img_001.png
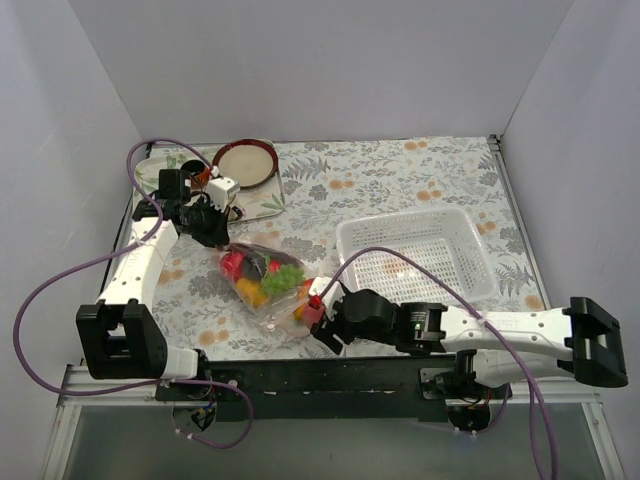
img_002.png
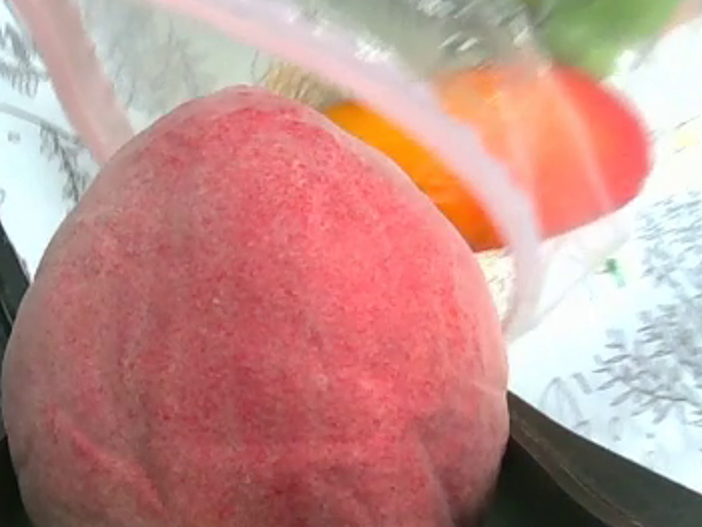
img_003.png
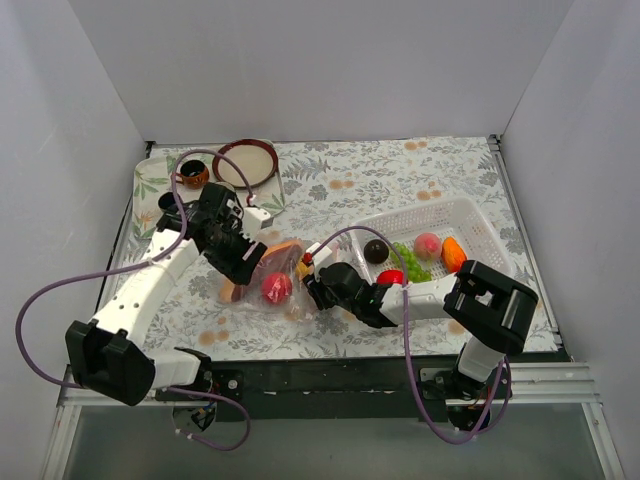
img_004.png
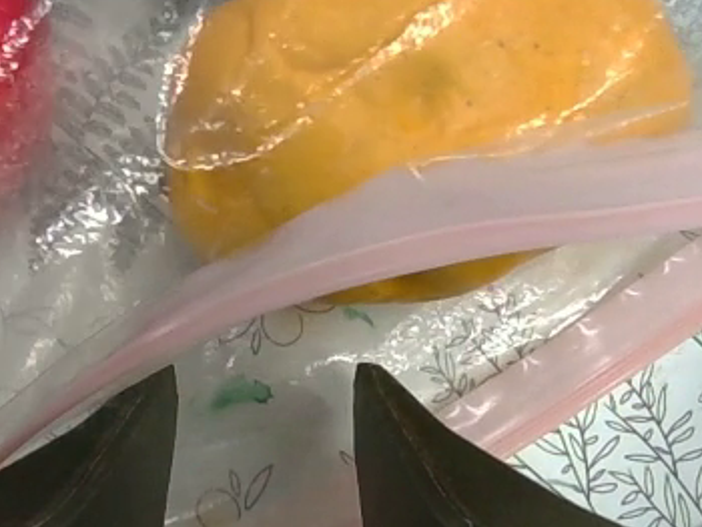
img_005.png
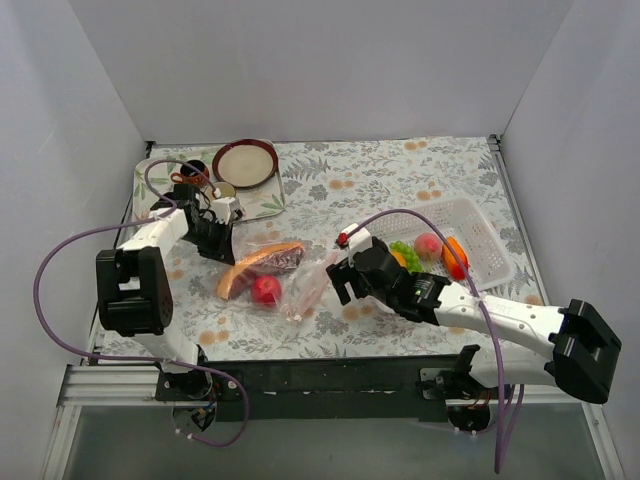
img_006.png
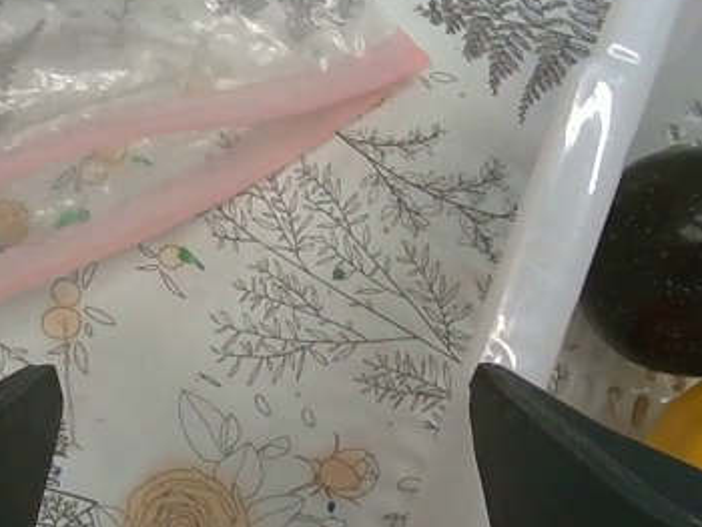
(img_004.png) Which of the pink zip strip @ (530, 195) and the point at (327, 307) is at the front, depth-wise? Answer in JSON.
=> {"estimate": "pink zip strip @ (530, 195)"}
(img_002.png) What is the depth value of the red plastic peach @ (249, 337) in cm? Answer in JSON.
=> {"estimate_cm": 8.7}
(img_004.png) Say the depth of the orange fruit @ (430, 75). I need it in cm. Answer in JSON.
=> {"estimate_cm": 13.2}
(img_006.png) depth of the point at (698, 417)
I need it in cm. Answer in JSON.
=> {"estimate_cm": 21.4}
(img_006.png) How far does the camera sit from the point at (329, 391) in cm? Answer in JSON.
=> {"estimate_cm": 25.8}
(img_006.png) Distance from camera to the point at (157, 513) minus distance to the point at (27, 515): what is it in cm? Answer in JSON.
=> {"estimate_cm": 12.1}
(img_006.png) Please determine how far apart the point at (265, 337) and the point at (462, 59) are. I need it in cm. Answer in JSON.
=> {"estimate_cm": 11.7}
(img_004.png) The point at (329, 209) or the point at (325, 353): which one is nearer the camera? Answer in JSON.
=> {"estimate": "point at (329, 209)"}
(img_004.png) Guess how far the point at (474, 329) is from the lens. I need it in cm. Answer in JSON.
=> {"estimate_cm": 16.9}
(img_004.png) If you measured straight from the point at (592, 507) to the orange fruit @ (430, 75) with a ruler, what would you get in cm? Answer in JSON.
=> {"estimate_cm": 9.7}
